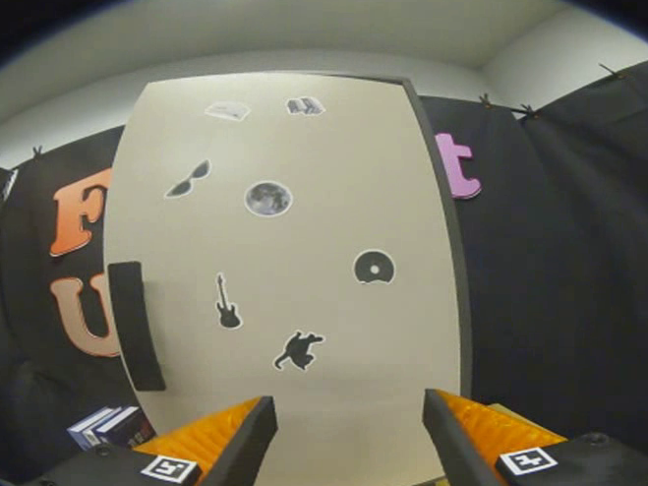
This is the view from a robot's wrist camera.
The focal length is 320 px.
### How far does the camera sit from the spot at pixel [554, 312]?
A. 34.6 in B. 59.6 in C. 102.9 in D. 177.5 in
A

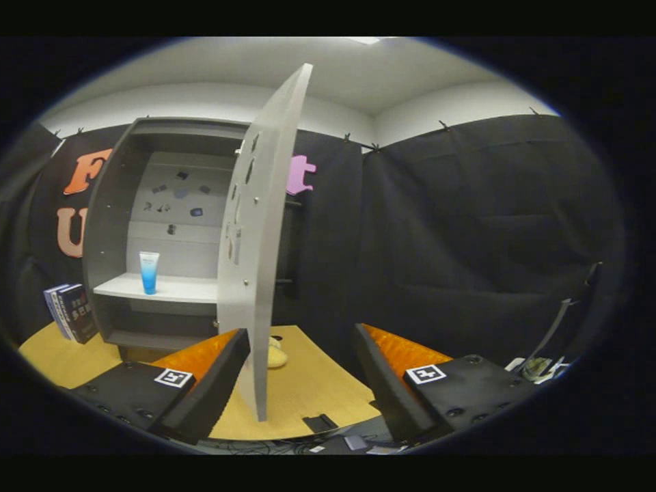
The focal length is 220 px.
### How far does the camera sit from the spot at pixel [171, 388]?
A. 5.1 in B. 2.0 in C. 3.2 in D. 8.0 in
B

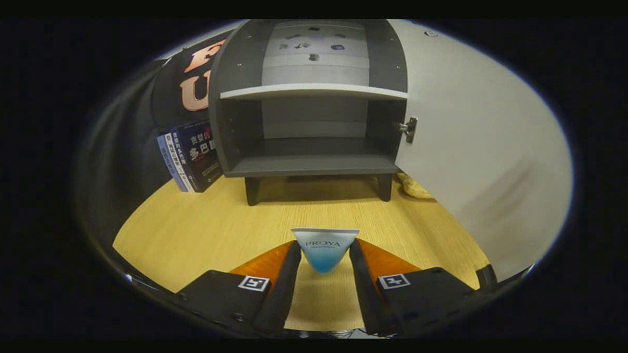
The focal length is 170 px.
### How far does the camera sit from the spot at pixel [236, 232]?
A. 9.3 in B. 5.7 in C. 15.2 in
C

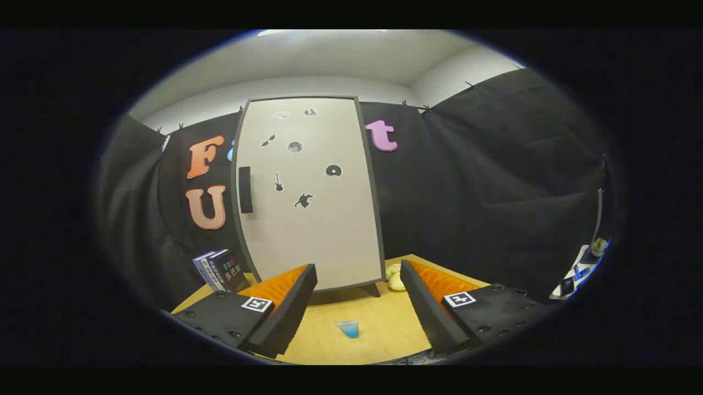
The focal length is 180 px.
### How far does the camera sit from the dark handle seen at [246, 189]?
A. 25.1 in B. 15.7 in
B

